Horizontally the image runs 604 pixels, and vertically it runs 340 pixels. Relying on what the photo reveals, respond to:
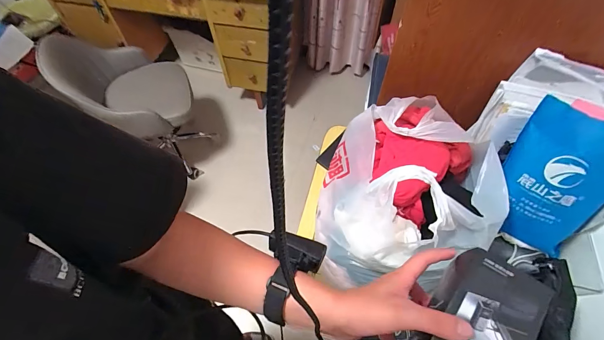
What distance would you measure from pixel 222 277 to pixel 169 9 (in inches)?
62.57

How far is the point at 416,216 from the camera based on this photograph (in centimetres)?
60.2

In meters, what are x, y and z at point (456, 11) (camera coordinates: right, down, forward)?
(0.325, -0.334, 0.645)

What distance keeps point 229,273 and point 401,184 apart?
33.1 cm

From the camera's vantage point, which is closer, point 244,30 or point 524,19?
point 524,19

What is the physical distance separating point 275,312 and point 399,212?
0.32 metres

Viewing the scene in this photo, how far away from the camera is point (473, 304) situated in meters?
0.29

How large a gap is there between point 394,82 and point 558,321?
2.037 feet

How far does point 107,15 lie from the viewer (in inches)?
65.15

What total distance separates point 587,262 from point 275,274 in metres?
0.67

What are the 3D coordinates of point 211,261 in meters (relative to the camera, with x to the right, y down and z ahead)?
(-0.100, 0.101, 0.340)

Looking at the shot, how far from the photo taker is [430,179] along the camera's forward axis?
42.7 cm

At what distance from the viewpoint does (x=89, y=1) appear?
160.1 cm

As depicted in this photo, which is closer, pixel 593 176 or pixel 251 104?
pixel 593 176

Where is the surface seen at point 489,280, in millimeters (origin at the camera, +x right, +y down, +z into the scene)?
(184, 108, 300)

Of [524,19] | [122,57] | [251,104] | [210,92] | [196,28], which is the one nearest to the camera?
[524,19]

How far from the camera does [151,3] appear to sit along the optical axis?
5.004ft

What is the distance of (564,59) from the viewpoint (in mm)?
641

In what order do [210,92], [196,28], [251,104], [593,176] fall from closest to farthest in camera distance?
[593,176]
[196,28]
[251,104]
[210,92]

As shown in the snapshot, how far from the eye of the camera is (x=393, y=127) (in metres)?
0.60

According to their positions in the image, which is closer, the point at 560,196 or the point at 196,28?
the point at 560,196

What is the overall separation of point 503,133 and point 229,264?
2.048 feet

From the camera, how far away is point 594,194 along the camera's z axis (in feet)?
1.83
